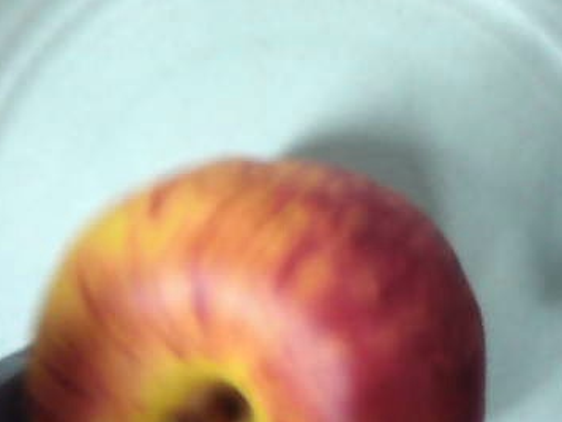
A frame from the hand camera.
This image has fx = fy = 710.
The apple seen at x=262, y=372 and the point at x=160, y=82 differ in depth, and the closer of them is the apple seen at x=262, y=372.
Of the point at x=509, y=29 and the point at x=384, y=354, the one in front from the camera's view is the point at x=384, y=354.
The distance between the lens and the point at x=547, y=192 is 0.14 metres.
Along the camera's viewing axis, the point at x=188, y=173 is 0.10 metres out.
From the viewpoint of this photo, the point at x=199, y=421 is 0.09 metres away.
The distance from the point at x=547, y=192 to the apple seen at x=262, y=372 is 0.08 metres.
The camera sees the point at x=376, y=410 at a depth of 0.08 metres.
